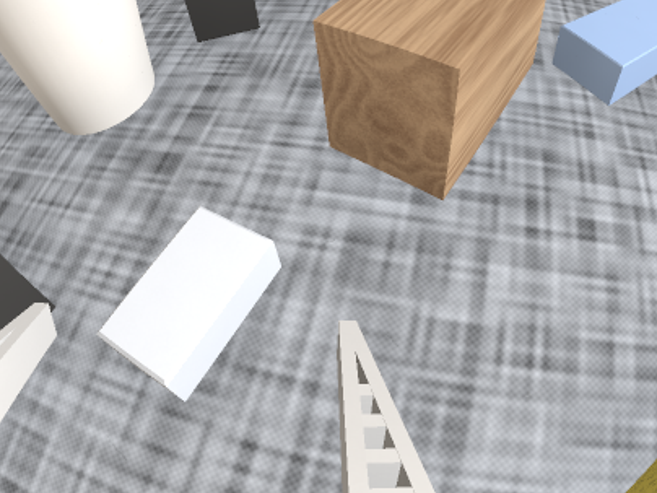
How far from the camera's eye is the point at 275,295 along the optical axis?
13.6cm

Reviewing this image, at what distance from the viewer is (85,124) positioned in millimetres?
177

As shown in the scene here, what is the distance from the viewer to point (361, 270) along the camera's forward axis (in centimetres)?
13.8

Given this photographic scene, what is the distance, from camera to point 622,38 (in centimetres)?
15.8

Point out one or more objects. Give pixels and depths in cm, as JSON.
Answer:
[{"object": "block", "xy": [192, 300], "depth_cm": 12.0}]

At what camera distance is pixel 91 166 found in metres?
0.172

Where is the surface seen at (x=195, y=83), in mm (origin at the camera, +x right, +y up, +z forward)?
(-55, 67, 192)

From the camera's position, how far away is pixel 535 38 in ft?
0.547

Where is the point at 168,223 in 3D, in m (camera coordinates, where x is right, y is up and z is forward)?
(-0.051, 0.007, 0.153)

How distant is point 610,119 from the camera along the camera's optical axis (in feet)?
0.530

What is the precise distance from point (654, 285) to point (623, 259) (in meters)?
0.013

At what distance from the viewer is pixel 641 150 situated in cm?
15.2

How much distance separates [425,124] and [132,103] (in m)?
0.120
